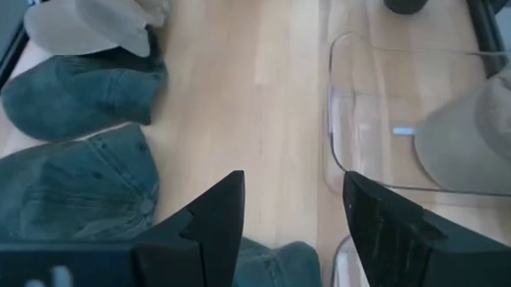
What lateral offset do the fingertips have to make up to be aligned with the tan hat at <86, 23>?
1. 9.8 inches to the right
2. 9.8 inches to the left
2
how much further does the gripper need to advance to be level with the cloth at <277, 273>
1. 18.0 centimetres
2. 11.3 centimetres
2
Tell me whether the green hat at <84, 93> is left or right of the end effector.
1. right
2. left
2
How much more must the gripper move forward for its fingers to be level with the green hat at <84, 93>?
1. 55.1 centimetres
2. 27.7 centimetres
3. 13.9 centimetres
2
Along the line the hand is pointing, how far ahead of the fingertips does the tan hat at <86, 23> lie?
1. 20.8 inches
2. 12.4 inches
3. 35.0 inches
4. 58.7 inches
2
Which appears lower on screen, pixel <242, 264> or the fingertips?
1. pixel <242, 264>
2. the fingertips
1
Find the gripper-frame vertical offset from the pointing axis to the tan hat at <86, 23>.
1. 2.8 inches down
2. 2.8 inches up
2
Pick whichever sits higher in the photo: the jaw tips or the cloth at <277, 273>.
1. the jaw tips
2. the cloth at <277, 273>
1
